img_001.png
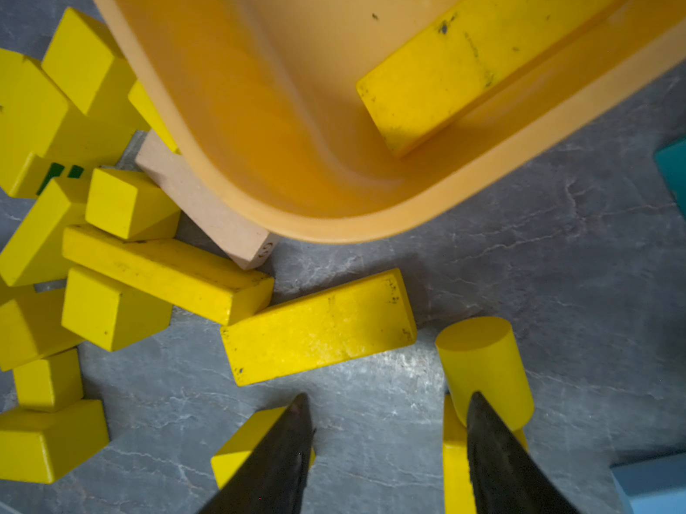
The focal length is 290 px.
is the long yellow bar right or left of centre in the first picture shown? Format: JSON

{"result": "left"}

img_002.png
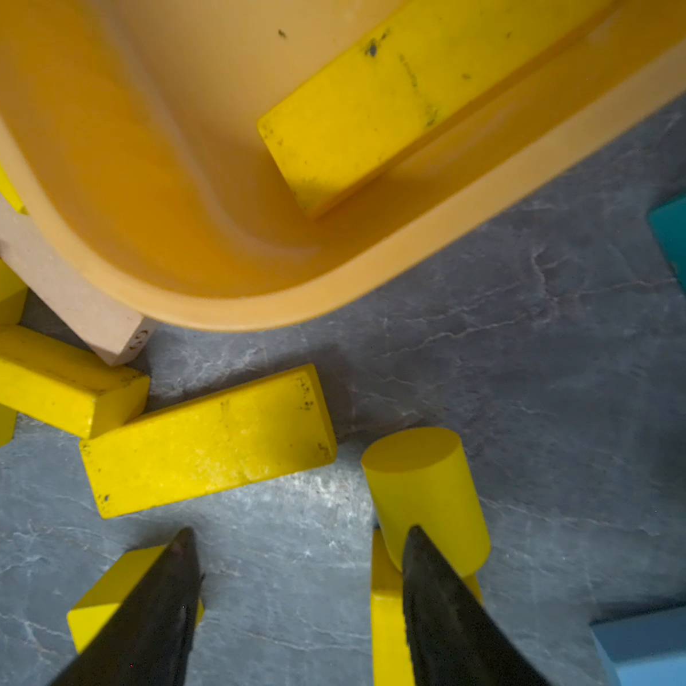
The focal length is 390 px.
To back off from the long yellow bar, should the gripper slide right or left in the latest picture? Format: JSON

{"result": "right"}

